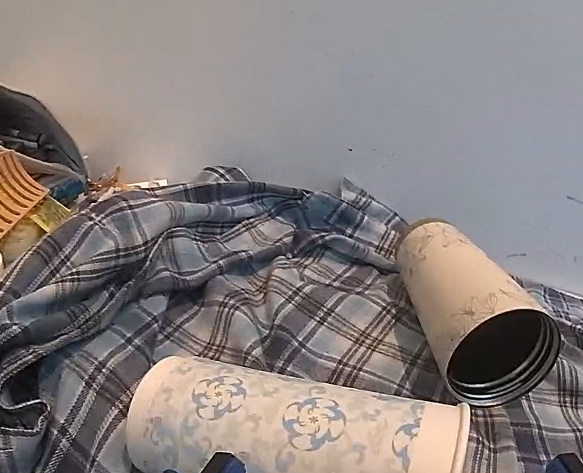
<question>Length of the straight line joining the point at <270, 154> and the point at <97, 80> (cm)? Digits only.</question>
<answer>23.6</answer>
<question>So which is further, the point at <346, 440> or the point at <97, 80>?</question>
<answer>point at <97, 80></answer>
<question>In this picture, how far from the camera is the point at <402, 345> (cm)? Digits only.</question>
<answer>30.9</answer>
<question>Which one is deeper in the image, the point at <258, 420> or the point at <50, 172>?</question>
<answer>point at <50, 172></answer>
<question>How far off is the point at <434, 194> from the point at <402, 345> (cm)? Digits only.</question>
<answer>19.6</answer>
<question>I need the actual distance from the point at <346, 440> to the point at <258, 420>, not the on-screen one. (in cm) Digits only.</question>
<answer>3.3</answer>
